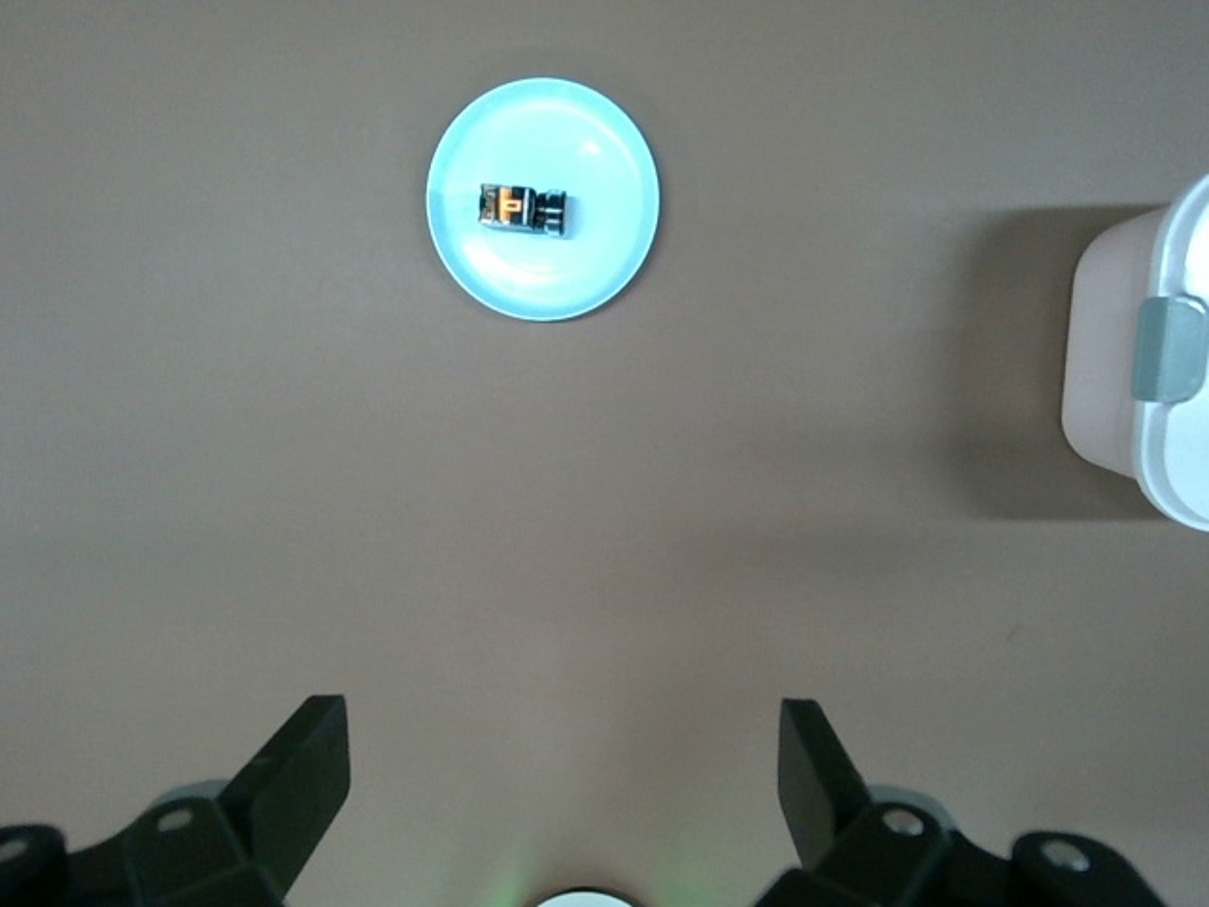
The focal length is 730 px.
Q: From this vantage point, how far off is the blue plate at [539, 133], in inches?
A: Approx. 22.7 in
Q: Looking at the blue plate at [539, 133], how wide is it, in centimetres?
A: Approx. 18.3 cm
